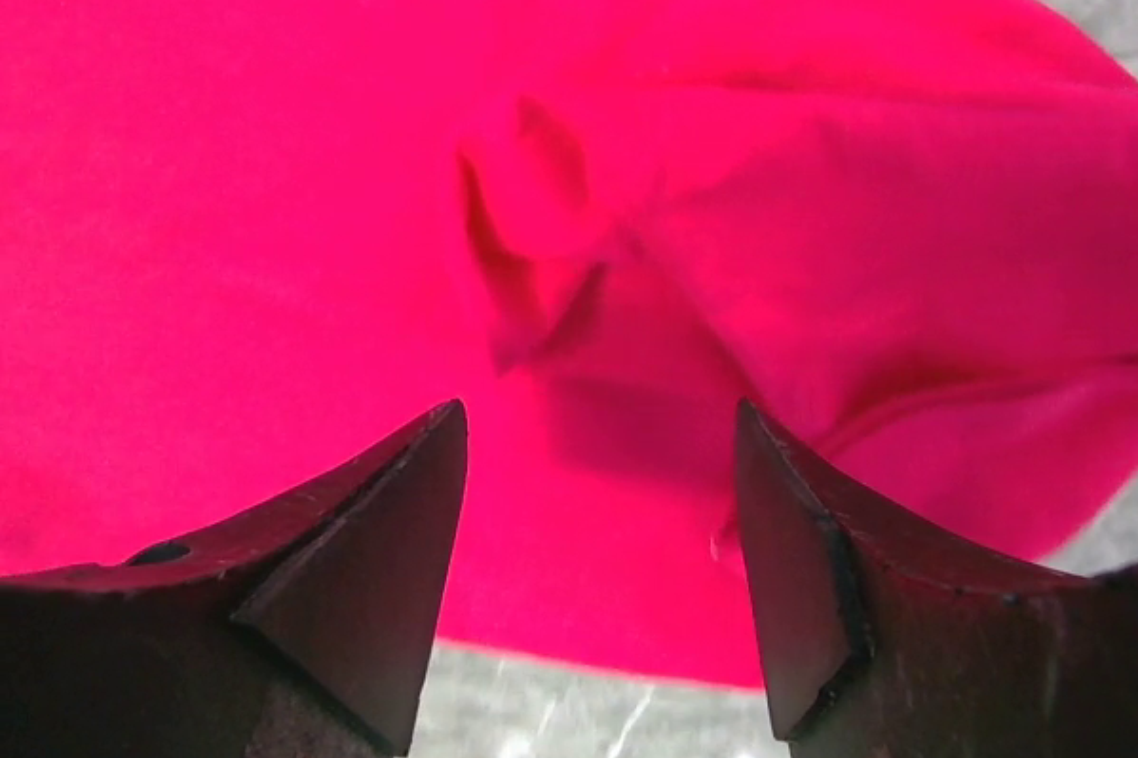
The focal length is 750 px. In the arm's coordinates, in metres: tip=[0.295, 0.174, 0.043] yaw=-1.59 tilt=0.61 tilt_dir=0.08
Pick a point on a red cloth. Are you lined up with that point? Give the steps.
Red cloth: at (673, 143)
Going straight down, the gripper lands at: (609, 376)
Error right in the image ≈ 0.015 m
Error up in the image ≈ 0.054 m
Image right, in the arm's axes = (cos(yaw), sin(yaw)) = (cos(-1.59), sin(-1.59)) = (-0.019, -1.000)
Image up, in the arm's axes = (-sin(yaw), cos(yaw)) = (1.000, -0.019)
Move = error right · image right + error up · image up = 0.015 · (-0.019, -1.000) + 0.054 · (1.000, -0.019) = (0.054, -0.016) m
Goal = tip + move = (0.295, 0.174) + (0.054, -0.016) = (0.349, 0.158) m
Length of the move = √(0.054² + (-0.016)²) = 0.056 m
Lined up (within 0.02 m)? 0.056 ≥ 0.02, so no
